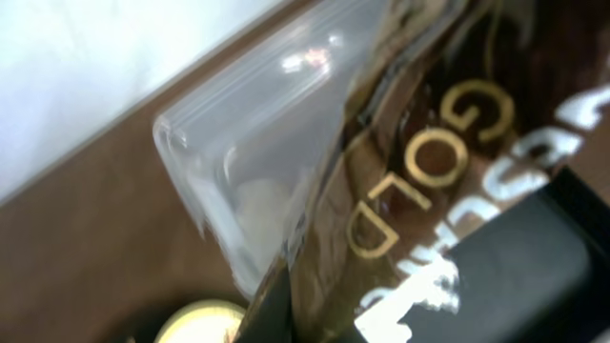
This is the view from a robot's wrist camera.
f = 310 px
1. how far between pixel (518, 291) and pixel (41, 169)
In centimetres, please.
57.6
2. how far between pixel (233, 155) and pixel (411, 329)
In centimetres, please.
26.0
3. how far between pixel (137, 186) and pixel (193, 271)
In centimetres, please.
12.9
4. Figure out whether pixel (518, 291) or pixel (193, 271) is nearer the camera.
pixel (518, 291)
5. Please tell me the depth of pixel (41, 169) as seen from the camera. In centimetres, please.
40.5
6. Need depth of pixel (233, 155) from the camera. In centimetres, please.
36.0
7. Please determine whether pixel (167, 206) is closer to the camera than pixel (411, 329).
No.
